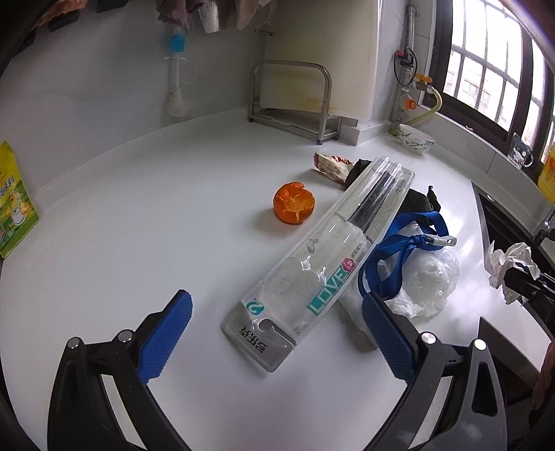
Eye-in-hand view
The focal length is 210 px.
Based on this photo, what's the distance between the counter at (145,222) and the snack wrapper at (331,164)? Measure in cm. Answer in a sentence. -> From the counter at (145,222) to the snack wrapper at (331,164) it is 24.8 centimeters.
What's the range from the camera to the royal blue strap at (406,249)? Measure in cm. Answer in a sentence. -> From the viewpoint of this photo, the royal blue strap at (406,249) is 14.7 centimeters away.
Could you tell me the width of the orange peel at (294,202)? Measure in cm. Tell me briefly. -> The orange peel at (294,202) measures 4.4 centimeters across.
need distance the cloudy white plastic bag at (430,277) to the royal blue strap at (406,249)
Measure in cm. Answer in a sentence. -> A straight line from the cloudy white plastic bag at (430,277) to the royal blue strap at (406,249) would be 3.1 centimeters long.
